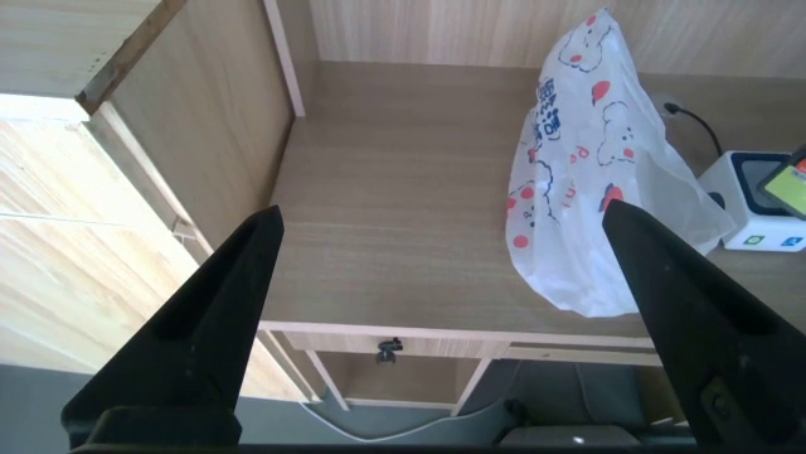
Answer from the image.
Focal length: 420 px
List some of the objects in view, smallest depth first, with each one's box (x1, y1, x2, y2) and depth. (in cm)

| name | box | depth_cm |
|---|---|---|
| wooden cabinet | [0, 0, 322, 401] | 32.1 |
| white plastic bag | [506, 9, 733, 317] | 44.1 |
| wooden cabinet | [261, 0, 806, 414] | 49.1 |
| white electronic device | [698, 151, 806, 252] | 50.6 |

